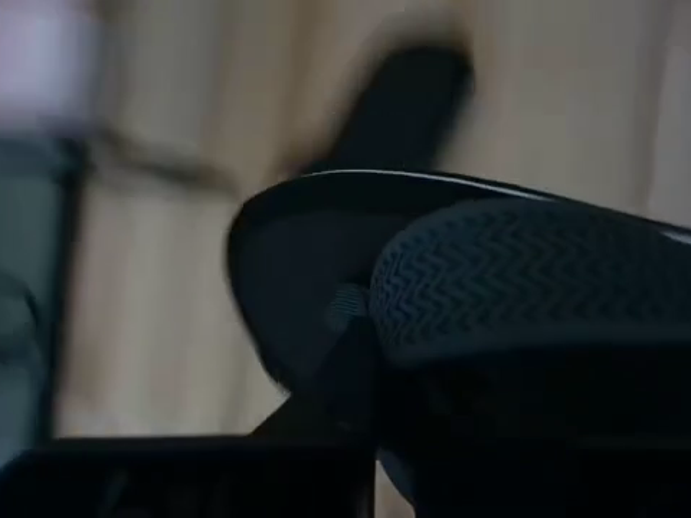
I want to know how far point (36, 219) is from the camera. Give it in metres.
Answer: approx. 0.520 metres
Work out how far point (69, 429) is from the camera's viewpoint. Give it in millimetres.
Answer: approx. 499 millimetres
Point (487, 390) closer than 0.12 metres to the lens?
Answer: yes
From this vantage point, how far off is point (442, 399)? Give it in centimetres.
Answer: approx. 6.8 centimetres
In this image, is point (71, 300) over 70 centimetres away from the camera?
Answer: no
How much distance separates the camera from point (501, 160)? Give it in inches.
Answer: approx. 12.7 inches
